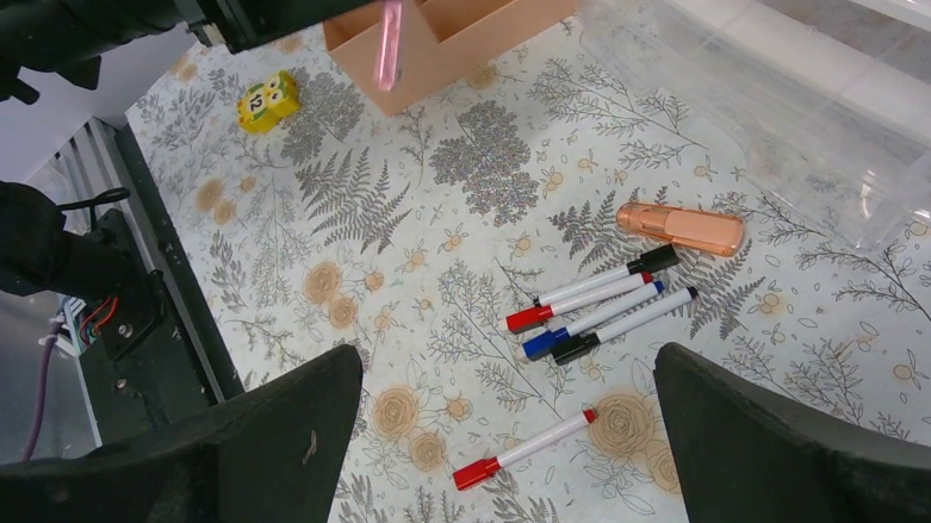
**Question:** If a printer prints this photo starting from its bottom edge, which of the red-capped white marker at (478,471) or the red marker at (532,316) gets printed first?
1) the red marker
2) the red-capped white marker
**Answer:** 2) the red-capped white marker

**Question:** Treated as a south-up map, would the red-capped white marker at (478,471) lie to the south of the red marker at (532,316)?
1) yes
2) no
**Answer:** 2) no

